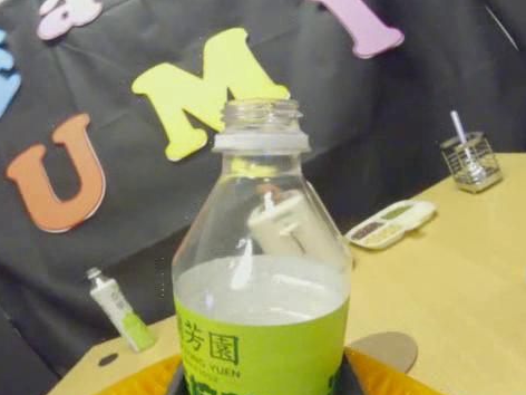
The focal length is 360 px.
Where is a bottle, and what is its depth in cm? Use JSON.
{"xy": [261, 266], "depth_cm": 10.6}
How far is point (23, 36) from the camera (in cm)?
84.8
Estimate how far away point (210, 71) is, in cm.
84.2
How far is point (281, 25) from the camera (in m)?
0.813
